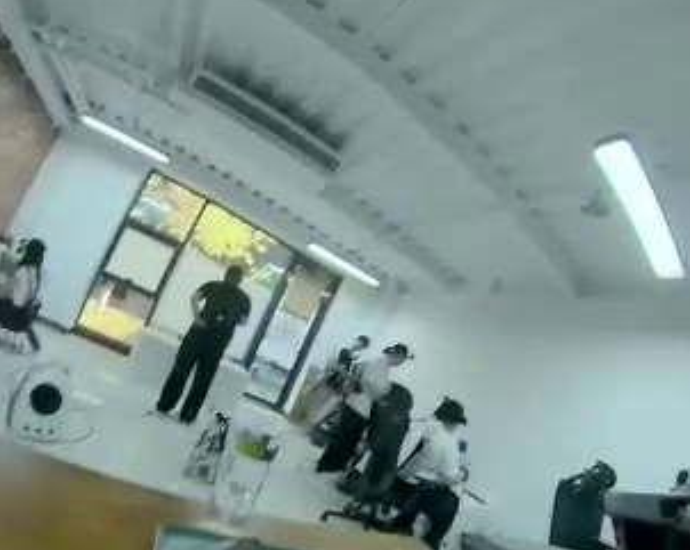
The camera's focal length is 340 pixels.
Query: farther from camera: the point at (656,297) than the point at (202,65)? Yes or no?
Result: no
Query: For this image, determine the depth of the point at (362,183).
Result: 3.80 meters
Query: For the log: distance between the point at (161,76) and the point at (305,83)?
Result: 1.31 meters
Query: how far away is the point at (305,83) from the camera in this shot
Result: 2.73 meters
